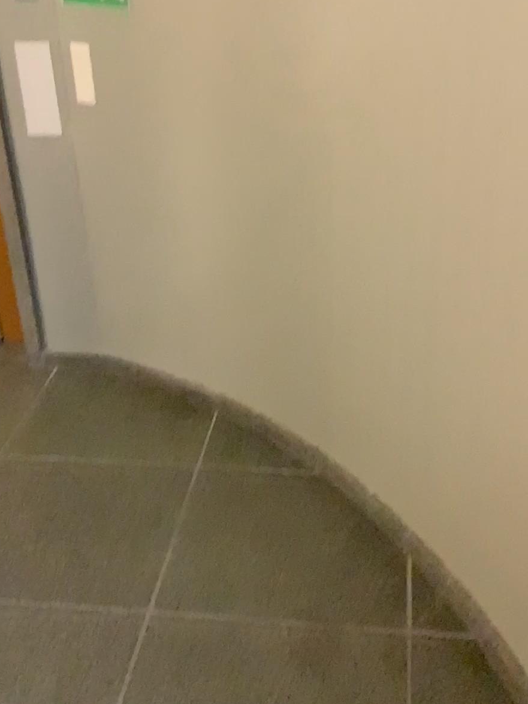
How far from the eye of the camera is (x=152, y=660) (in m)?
2.58

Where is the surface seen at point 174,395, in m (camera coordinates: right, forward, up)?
(-0.35, 3.72, -0.17)

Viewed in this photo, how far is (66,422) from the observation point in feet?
11.8

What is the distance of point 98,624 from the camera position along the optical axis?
2697 mm

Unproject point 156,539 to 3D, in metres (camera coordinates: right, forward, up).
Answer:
(-0.33, 3.01, -0.58)

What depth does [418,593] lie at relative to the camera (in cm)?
274

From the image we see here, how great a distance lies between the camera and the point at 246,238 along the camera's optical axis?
3.13 meters

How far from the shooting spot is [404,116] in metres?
2.34

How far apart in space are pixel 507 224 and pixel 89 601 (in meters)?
1.60

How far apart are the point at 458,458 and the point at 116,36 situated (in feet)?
5.90

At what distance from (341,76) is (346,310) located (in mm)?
685

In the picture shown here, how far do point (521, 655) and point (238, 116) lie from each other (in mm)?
1738

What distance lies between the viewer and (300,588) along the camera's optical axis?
2790mm

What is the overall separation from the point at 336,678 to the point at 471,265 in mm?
1123

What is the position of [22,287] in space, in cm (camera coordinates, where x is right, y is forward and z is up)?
(-97, 380, 26)

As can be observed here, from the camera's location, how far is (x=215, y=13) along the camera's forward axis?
285 centimetres

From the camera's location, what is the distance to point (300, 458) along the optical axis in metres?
3.30

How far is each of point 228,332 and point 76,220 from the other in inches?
30.3
